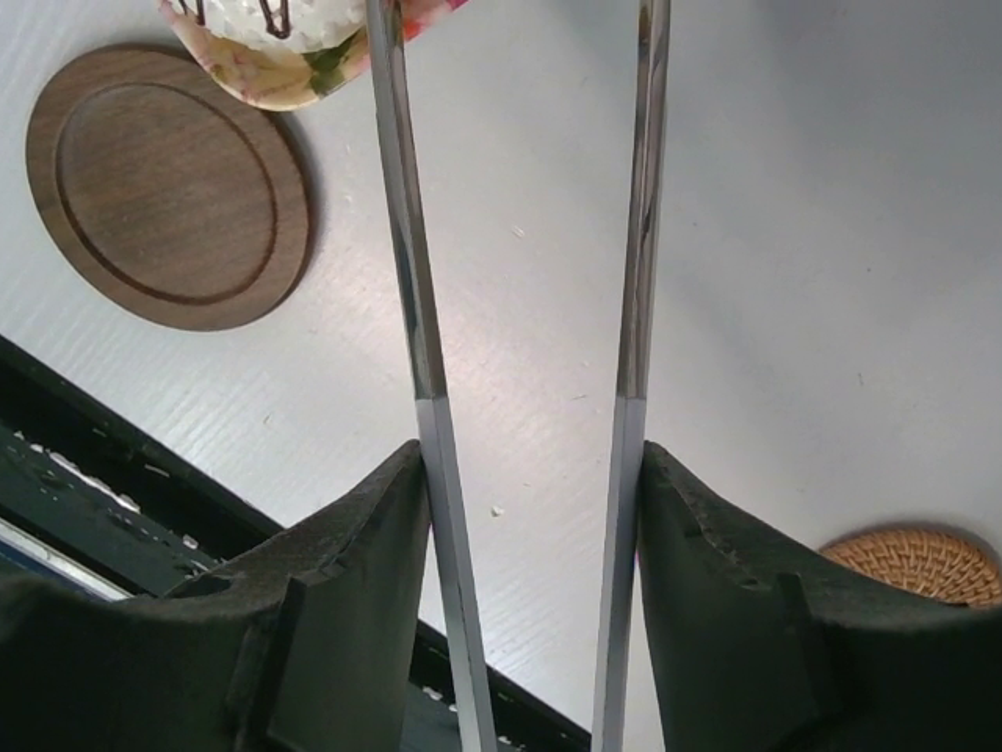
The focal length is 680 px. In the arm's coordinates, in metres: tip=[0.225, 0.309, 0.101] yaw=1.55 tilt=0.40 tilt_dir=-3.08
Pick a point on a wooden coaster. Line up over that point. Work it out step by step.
Wooden coaster: pixel (163, 173)
Spot straight below the gripper: (544, 297)
Error right in the image ≈ -0.119 m
Error up in the image ≈ 0.042 m
Image right, in the arm's axes = (cos(yaw), sin(yaw)) = (cos(1.55), sin(1.55)) = (0.021, 1.000)
Image up, in the arm's axes = (-sin(yaw), cos(yaw)) = (-1.000, 0.021)
Move = error right × image right + error up × image up = -0.119 × (0.021, 1.000) + 0.042 × (-1.000, 0.021) = (-0.044, -0.118) m
Target = tip + move = (0.225, 0.309) + (-0.044, -0.118) = (0.181, 0.191) m
Distance to move = √((-0.044)² + (-0.118)²) = 0.126 m
Lined up already (within 0.02 m)? 0.126 ≥ 0.02, so no
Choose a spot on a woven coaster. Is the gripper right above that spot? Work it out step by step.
Woven coaster: pixel (919, 560)
Spot straight below the gripper: (544, 297)
Error right in the image ≈ 0.153 m
Error up in the image ≈ -0.109 m
Image right, in the arm's axes = (cos(yaw), sin(yaw)) = (cos(1.55), sin(1.55)) = (0.021, 1.000)
Image up, in the arm's axes = (-sin(yaw), cos(yaw)) = (-1.000, 0.021)
Move = error right × image right + error up × image up = 0.153 × (0.021, 1.000) + (-0.109) × (-1.000, 0.021) = (0.112, 0.151) m
Target = tip + move = (0.225, 0.309) + (0.112, 0.151) = (0.337, 0.460) m
Distance to move = √(0.112² + 0.151²) = 0.188 m
Lined up (within 0.02 m)? 0.188 ≥ 0.02, so no
